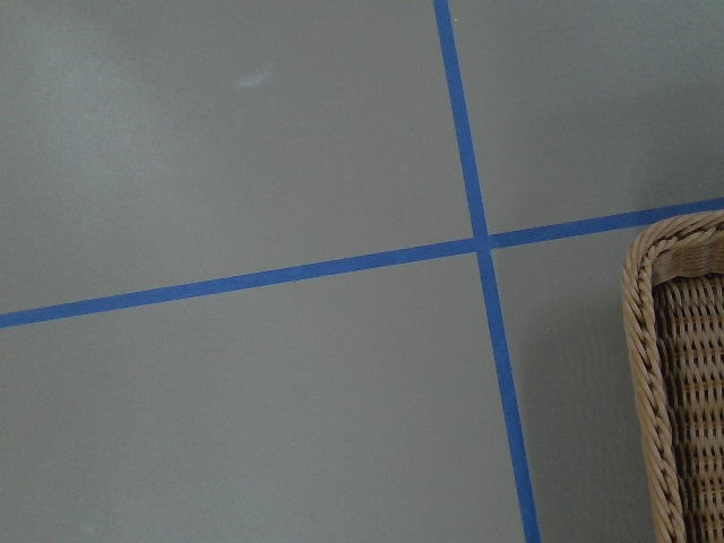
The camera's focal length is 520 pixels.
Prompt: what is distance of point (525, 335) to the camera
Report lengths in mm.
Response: Approx. 356 millimeters.

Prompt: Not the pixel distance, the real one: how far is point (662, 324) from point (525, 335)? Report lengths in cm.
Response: Approx. 8.4 centimeters.

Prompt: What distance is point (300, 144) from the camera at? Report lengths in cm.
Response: Approx. 37.8 centimeters.

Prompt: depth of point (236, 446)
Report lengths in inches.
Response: Approx. 14.5 inches.

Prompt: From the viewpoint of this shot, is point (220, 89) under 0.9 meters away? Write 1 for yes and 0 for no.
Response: 1

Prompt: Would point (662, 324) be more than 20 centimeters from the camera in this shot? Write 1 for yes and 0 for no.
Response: 1

